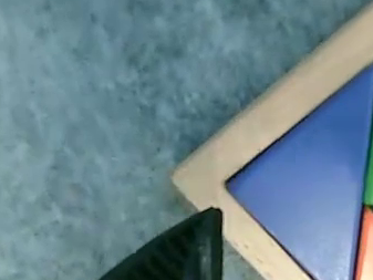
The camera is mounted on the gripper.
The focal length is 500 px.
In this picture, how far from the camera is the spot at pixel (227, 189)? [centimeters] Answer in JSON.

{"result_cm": 12.7}

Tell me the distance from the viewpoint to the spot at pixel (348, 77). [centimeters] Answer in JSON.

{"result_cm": 11.5}

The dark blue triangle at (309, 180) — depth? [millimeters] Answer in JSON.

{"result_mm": 122}

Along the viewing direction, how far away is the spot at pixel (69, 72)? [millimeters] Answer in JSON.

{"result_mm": 133}

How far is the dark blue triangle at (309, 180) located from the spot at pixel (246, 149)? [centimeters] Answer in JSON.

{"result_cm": 1.8}

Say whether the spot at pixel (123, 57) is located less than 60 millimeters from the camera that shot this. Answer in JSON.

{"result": false}

